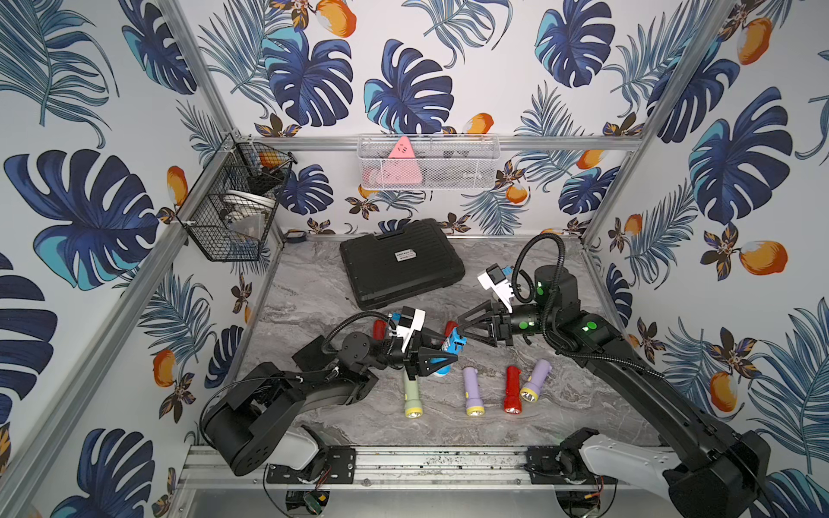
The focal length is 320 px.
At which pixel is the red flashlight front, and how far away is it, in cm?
(513, 405), 82.0 cm
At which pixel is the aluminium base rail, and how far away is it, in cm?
(379, 467), 77.2 cm
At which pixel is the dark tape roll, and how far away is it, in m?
(296, 236), 1.231 m
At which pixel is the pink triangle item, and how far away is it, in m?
(401, 168), 0.912 m
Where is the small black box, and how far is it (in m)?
(302, 358), 0.897 m
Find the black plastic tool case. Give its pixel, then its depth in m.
(384, 267), 1.068 m
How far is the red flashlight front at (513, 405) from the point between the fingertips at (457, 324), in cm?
32.6
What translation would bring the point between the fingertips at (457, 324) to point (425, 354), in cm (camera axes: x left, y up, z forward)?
6.7, -5.2, -3.0
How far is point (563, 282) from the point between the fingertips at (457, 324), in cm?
21.9
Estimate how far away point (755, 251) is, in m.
0.64
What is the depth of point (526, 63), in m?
0.80
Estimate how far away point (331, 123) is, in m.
0.93
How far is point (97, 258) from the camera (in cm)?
55.2
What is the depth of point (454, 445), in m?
0.80
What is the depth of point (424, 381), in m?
0.90
